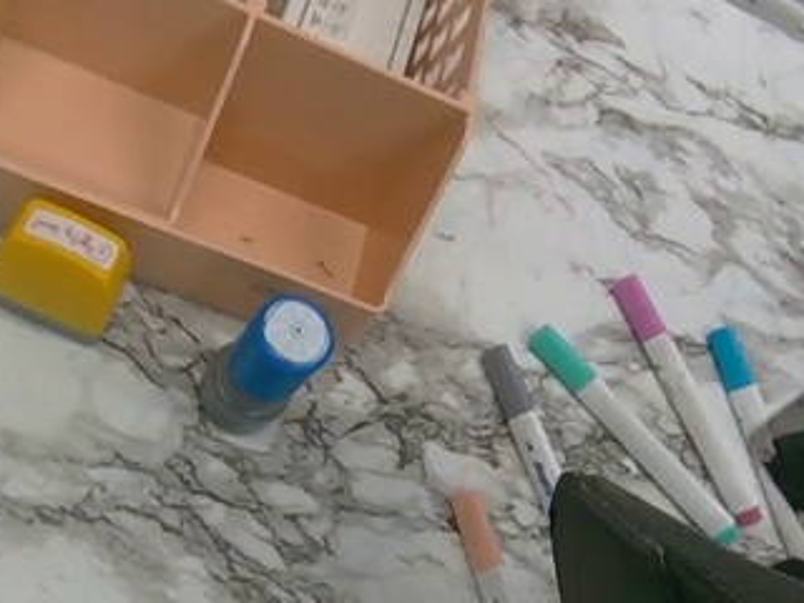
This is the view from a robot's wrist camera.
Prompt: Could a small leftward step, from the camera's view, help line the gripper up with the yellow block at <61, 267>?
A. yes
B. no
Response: A

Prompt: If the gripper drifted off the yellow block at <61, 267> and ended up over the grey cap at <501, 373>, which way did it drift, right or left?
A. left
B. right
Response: B

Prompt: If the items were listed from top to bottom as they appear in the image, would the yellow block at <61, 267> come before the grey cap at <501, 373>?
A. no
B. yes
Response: B

